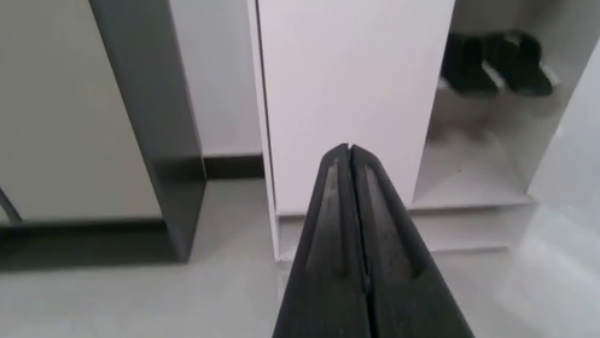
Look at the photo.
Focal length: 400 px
camera range to point (x=24, y=308): 27 inches
point (x=77, y=19) vs point (x=506, y=334) farther: point (x=506, y=334)
point (x=106, y=296) depth estimate: 28 inches
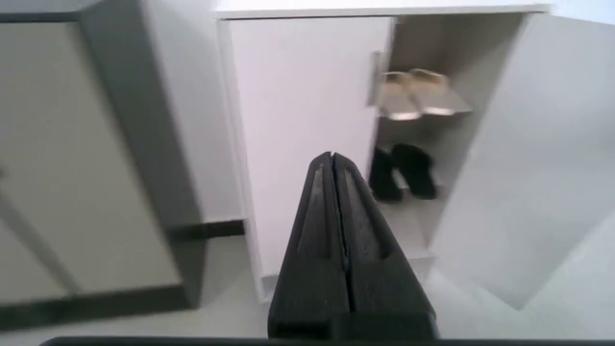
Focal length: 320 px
camera range to point (x=327, y=21): 18 inches
point (x=55, y=260) vs point (x=601, y=209) farther: point (x=55, y=260)
point (x=578, y=57) depth estimate: 18 inches
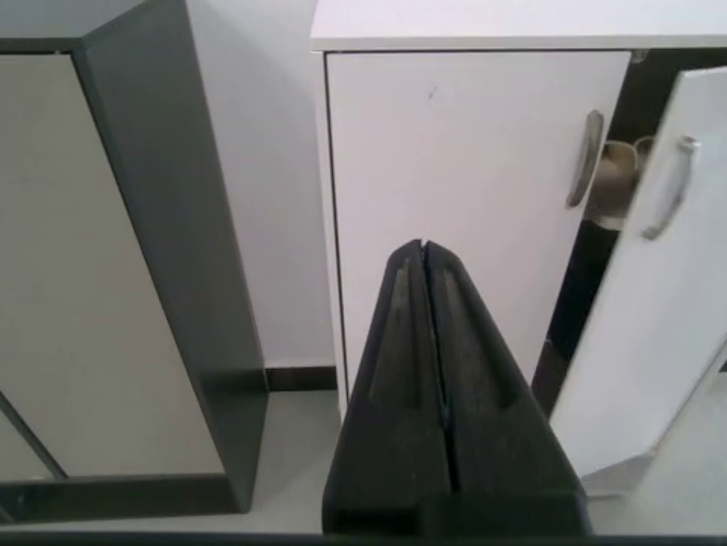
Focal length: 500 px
camera range to point (x=426, y=82): 16 inches
point (x=386, y=146) vs point (x=253, y=525) farther: point (x=253, y=525)
point (x=193, y=53) depth estimate: 24 inches
